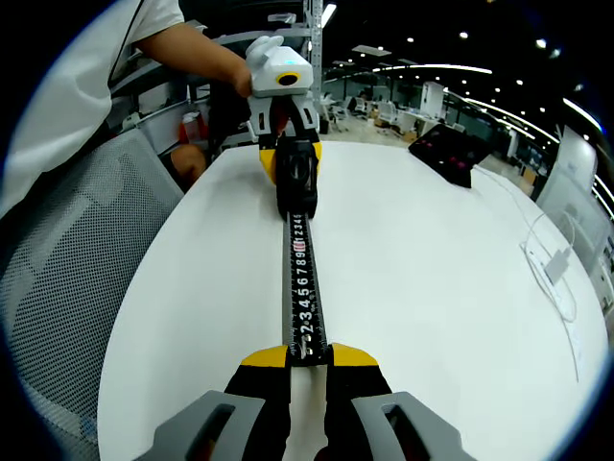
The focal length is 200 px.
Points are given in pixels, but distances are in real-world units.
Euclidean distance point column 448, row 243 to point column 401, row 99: 591.0 centimetres.
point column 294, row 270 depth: 15.9 centimetres.
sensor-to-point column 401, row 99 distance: 403.0 centimetres.
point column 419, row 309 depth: 14.6 centimetres.
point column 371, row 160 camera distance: 40.1 centimetres.
